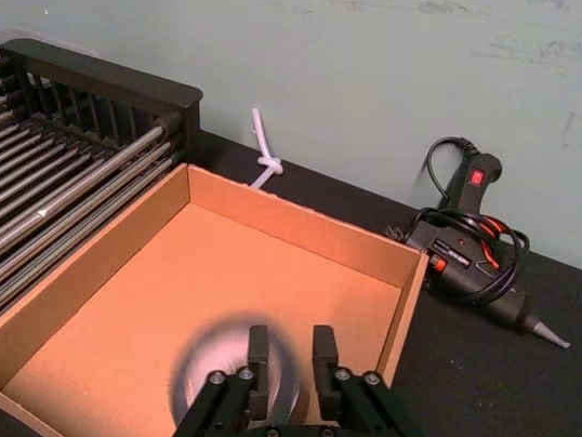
> How far from the camera would you say the surface at column 196, row 179 is? Report lengths in meters. No need to be exact.
0.35
> Tell me the distance from the camera to the surface at column 317, row 433. Report lengths in meters. No need to be exact.
0.12
> What distance separates the surface at column 140, row 98 from the camera? Report lengths in meters. No need to be exact.
0.33
> What's the distance from my viewpoint to the surface at column 184, row 273? Report lengths in meters. No need to be exact.
0.31
> Tell me how far into the scene the surface at column 339, row 243 sits, measured from the camera. Report lengths in meters. No need to be exact.
0.32
